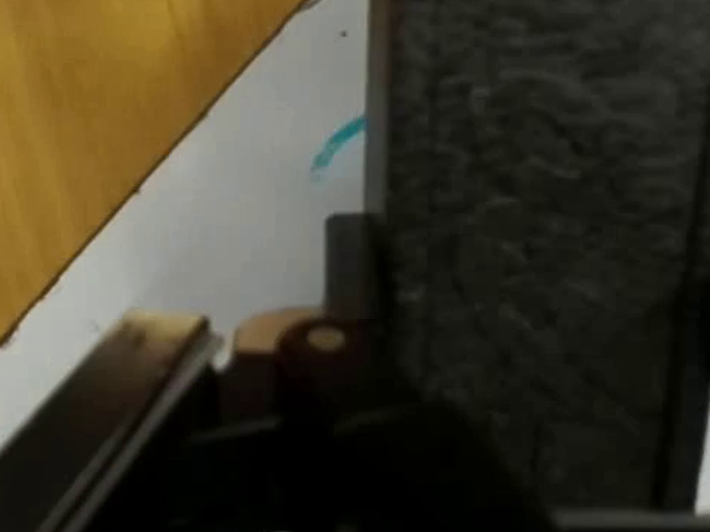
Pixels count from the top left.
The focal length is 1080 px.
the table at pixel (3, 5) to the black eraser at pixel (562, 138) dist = 0.111 meters.
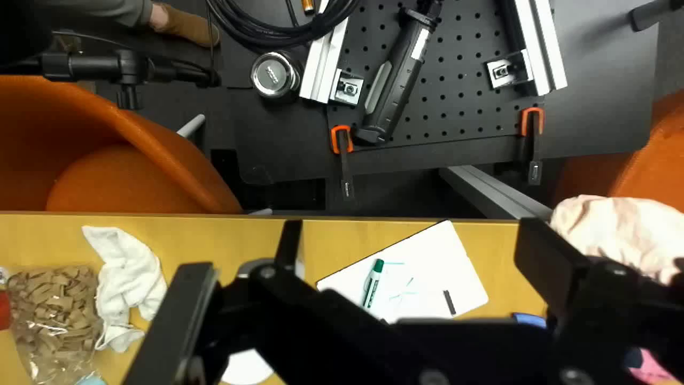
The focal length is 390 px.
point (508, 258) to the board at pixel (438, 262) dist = 0.139 meters.
